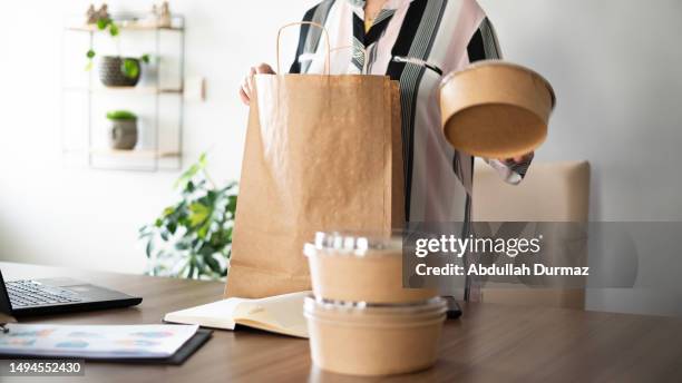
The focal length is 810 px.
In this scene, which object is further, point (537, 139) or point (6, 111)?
point (6, 111)

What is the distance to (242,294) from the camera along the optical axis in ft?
3.67

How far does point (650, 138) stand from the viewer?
239cm

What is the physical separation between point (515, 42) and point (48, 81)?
7.34ft

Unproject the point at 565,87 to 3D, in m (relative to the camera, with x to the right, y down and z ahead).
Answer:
(0.70, -0.32, 2.51)

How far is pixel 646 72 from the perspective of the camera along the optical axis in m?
2.39

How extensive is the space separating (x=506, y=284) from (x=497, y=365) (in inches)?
60.4

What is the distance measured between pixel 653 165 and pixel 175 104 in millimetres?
1970

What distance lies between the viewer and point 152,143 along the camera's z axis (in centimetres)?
353

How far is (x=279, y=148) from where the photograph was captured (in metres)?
1.09

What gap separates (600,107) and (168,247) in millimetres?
1861

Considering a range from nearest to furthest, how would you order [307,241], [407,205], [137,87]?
[307,241]
[407,205]
[137,87]

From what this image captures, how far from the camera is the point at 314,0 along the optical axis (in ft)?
10.1

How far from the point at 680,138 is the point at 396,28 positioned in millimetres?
1248

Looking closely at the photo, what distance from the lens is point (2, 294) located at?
956 millimetres

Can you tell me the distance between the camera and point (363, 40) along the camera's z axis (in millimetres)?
1509

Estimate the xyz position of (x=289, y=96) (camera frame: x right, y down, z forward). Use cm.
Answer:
(-7, -13, 109)

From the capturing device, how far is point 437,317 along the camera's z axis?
798 millimetres

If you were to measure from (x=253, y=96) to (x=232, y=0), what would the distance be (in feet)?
7.36

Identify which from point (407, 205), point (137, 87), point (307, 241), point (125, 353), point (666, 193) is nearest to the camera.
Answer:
point (125, 353)

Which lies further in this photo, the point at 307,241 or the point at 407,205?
the point at 407,205

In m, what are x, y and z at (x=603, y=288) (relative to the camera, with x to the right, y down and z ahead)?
(0.84, 0.31, 2.59)

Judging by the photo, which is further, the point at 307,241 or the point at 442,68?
the point at 442,68
